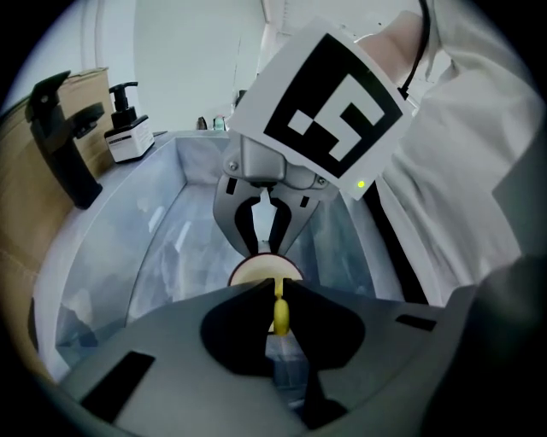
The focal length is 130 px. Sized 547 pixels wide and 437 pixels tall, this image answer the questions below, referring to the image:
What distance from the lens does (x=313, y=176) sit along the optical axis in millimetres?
105

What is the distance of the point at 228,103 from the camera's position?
4.245 feet

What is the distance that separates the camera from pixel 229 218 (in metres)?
0.127

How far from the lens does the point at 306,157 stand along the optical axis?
79 millimetres

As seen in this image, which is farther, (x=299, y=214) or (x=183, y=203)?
(x=183, y=203)

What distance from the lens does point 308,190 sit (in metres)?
0.123

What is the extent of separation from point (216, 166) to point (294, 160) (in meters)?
0.273

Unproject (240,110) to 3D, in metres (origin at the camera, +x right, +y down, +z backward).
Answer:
(-0.019, -0.058, -0.057)

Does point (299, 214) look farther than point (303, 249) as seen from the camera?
No

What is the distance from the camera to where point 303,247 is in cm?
25.2

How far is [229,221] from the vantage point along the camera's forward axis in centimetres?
12.8

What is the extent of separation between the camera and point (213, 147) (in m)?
0.251

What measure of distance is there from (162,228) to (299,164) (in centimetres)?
30.6

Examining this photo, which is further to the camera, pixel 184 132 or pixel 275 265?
pixel 184 132

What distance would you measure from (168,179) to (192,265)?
200 mm

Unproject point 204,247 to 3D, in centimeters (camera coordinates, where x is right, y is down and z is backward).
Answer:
(-13.6, 5.8, -22.5)

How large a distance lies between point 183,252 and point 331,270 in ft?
0.863

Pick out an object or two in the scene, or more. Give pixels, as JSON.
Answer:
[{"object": "black fixture", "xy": [58, 128]}, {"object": "white pump bottle", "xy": [128, 130]}]
